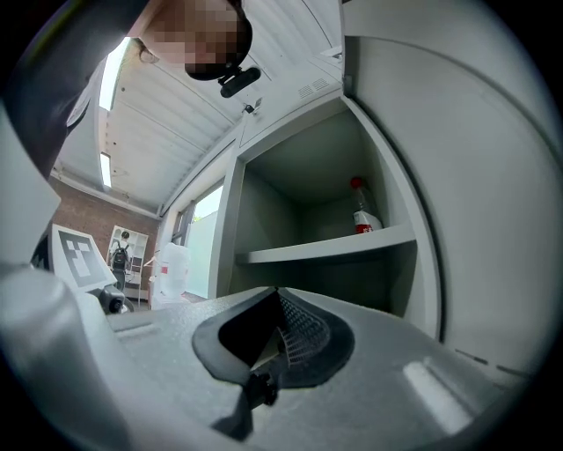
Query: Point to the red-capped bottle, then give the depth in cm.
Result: (366, 215), 30.8 cm
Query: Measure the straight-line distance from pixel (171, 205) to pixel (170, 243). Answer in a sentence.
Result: The vector from pixel (171, 205) to pixel (170, 243) has a length of 277.1 cm.
